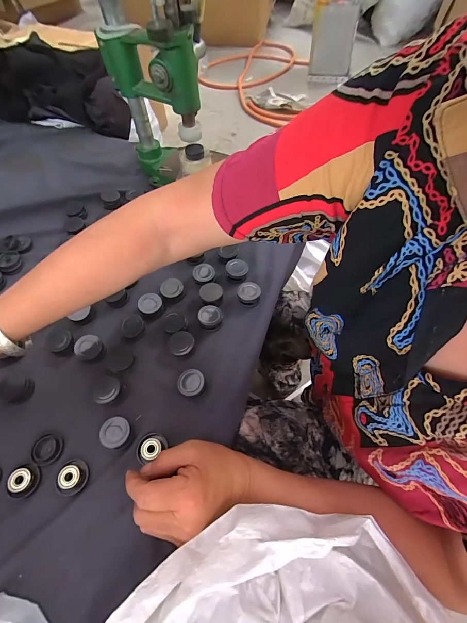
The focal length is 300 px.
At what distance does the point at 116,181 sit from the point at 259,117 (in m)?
1.393

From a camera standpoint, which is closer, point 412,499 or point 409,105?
point 409,105

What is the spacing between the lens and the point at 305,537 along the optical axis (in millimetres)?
253

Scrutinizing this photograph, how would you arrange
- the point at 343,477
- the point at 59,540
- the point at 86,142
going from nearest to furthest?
the point at 59,540 → the point at 343,477 → the point at 86,142

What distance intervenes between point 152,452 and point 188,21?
54.8cm

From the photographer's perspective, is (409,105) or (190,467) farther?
(190,467)

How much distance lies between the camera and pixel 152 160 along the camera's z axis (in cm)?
58.0

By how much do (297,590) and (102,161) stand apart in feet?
2.409

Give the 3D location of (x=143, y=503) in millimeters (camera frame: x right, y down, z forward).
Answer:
(-78, 165, 260)

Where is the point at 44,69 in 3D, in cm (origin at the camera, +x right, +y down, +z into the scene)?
(-42.2, -54.0, 67.6)

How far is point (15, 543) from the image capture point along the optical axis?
29.4 cm

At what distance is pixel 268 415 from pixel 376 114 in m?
0.329

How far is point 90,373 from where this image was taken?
38.4 centimetres

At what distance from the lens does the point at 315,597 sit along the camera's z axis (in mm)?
255

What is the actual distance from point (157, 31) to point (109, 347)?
405 mm

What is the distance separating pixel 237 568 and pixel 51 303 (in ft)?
0.900

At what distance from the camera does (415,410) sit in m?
0.239

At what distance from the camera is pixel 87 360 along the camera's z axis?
392 mm

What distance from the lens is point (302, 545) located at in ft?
0.812

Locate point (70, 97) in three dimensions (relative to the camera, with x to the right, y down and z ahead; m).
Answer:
(-0.357, -0.468, 0.661)

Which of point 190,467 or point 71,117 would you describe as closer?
point 190,467

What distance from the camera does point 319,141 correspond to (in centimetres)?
21.3

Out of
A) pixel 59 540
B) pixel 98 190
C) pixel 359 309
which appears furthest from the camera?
pixel 98 190
